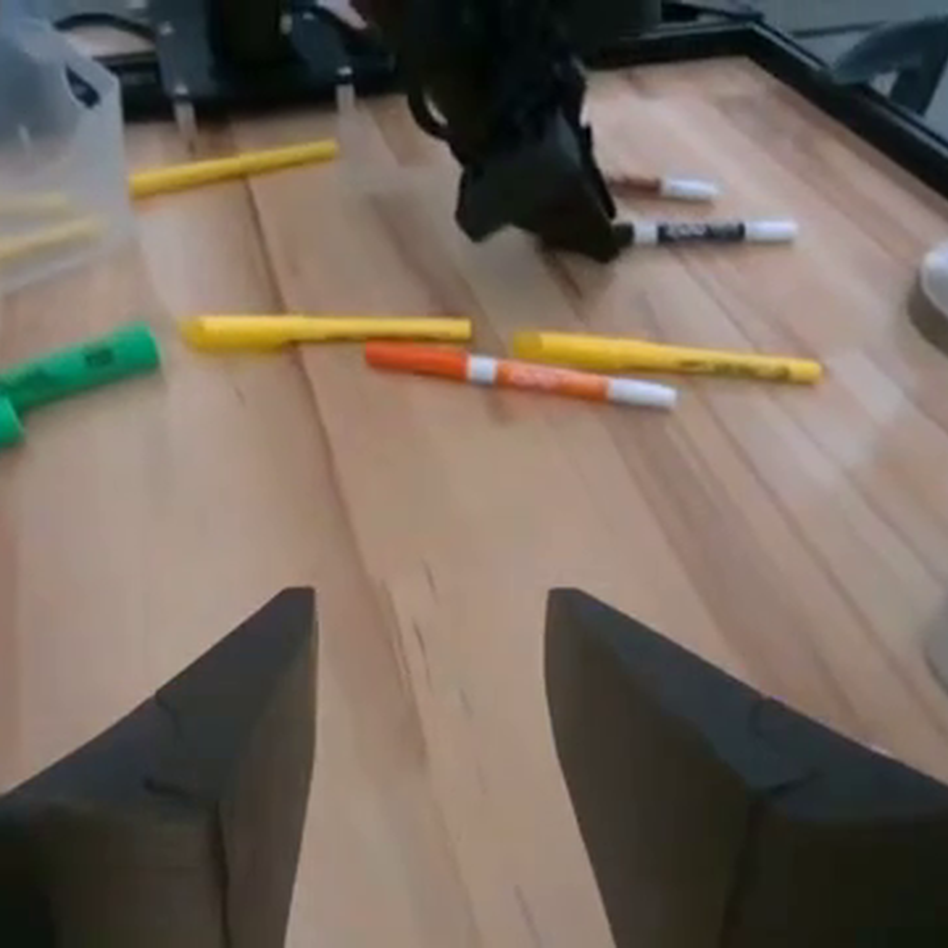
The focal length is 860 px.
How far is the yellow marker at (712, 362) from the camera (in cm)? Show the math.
Real size ≈ 13.6 cm
Opposite edges: (512, 346), (821, 371)
Size in the image = √((821 − 512)² + (371 − 346)²) = 310 px
Distance from the camera = focal length × real size ÷ size in the image = 860 × 13.6 ÷ 310 = 37.7 cm
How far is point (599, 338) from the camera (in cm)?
38.6
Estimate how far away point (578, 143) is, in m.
0.365
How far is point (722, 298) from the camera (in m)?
0.422
